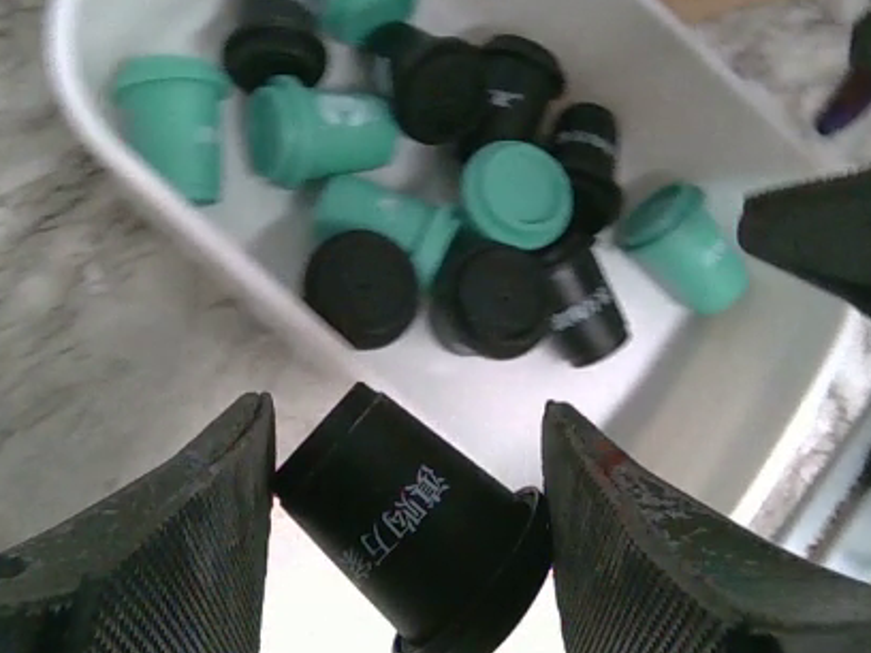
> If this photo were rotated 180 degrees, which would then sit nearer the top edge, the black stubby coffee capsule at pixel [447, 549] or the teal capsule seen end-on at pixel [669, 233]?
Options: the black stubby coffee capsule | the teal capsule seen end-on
the black stubby coffee capsule
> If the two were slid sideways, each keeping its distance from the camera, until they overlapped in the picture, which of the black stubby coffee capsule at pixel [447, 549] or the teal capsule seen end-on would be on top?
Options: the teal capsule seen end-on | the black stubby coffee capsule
the black stubby coffee capsule
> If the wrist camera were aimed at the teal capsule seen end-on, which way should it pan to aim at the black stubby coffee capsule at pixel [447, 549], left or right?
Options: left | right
left
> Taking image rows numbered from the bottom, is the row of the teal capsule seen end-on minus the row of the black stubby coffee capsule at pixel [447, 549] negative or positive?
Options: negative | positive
positive
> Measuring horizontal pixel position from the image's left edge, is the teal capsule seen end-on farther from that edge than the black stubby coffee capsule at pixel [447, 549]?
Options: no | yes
yes
